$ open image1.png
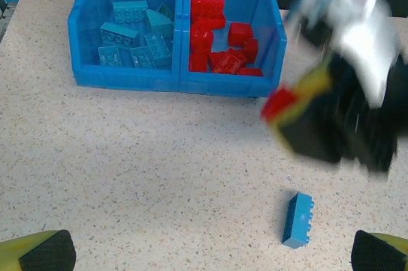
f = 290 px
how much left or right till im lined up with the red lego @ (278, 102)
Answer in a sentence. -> The arm's lateral step to align the jaws with the red lego @ (278, 102) is 6 cm to the right.
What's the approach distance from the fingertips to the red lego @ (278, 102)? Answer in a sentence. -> In the gripper's forward direction, the gap from the tips to the red lego @ (278, 102) measures 18 cm.
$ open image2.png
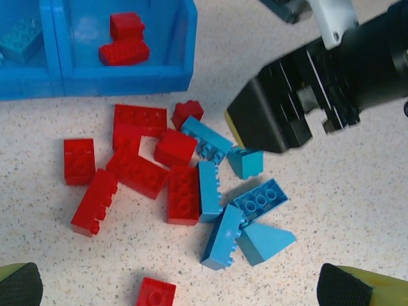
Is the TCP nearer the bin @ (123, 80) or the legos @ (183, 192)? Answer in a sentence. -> Of the bin @ (123, 80) and the legos @ (183, 192), the one the claw is nearest to is the legos.
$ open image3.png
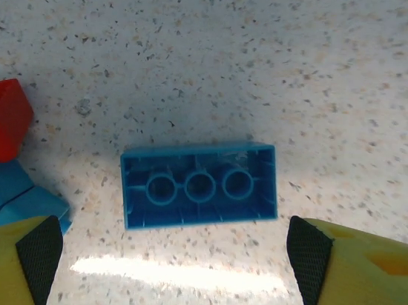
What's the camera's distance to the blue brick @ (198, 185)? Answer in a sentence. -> Relative to the camera, the blue brick @ (198, 185) sits at a depth of 13 cm.
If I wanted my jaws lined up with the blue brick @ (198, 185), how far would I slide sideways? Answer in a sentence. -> The left/right displacement of the blue brick @ (198, 185) relative to the tool tip is 1 cm to the right.
